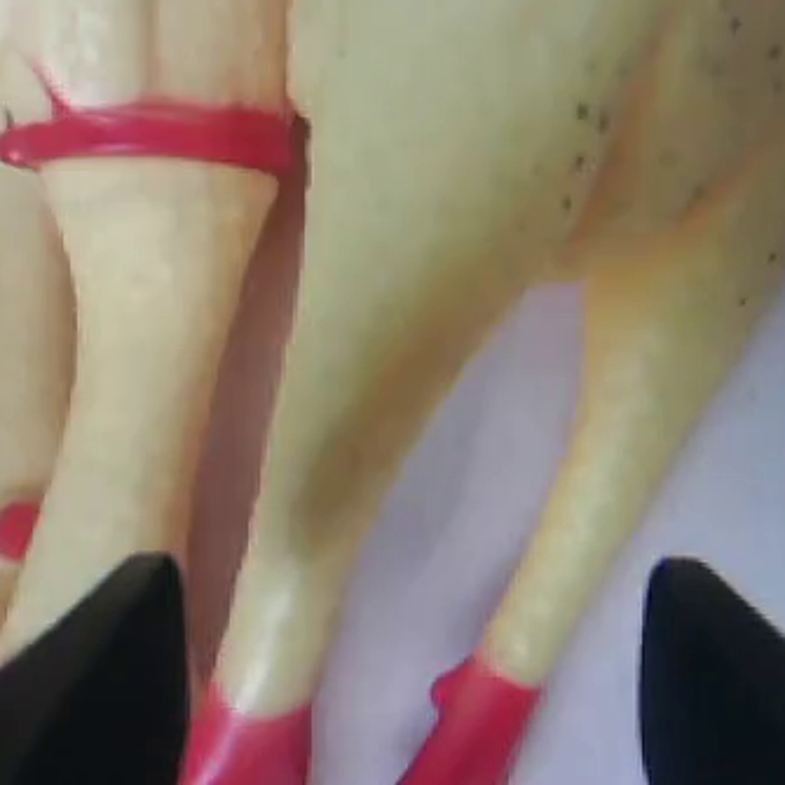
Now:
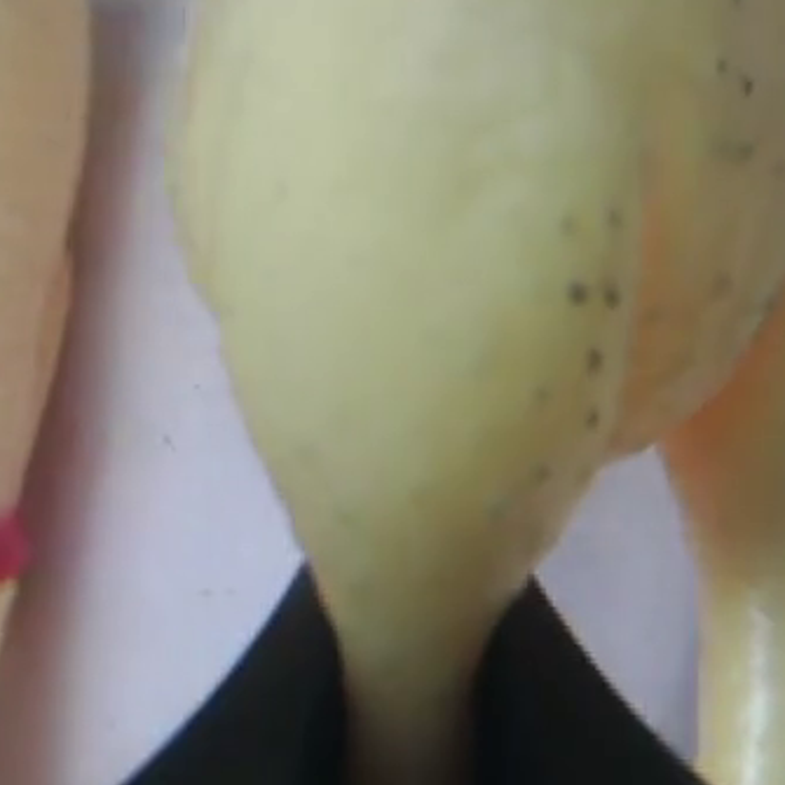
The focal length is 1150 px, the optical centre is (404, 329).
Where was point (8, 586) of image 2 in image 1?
[269, 184]
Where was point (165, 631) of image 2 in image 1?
hidden
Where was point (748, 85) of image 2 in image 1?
moved
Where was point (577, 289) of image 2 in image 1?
moved
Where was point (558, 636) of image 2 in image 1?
on the gripper
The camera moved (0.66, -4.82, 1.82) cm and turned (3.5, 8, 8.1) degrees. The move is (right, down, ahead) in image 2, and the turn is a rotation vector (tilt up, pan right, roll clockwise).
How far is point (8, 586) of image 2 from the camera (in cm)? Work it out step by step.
Same point in image 1: (269, 184)
Lens distortion: small
Without the rotation = (269, 184) rotated by (-3.5, -8, -8.1) degrees = (89, 284)
Parallax in y = 284 - 586 = -302 px
Pixels from centre = 284 - 329 = -45 px
Depth = (focal length * move down - pixels from centre * move ahead) / parallax = (1150 * (-4.82) - (-45) * 1.82) / (-302) = (-5543 - (-81.9)) / (-302) = -5461.1 / (-302) = 18.1 cm
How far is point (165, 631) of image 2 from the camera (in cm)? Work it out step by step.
Same point in image 1: hidden, so can't triangulate
Estimated depth ≈ 20.7 cm
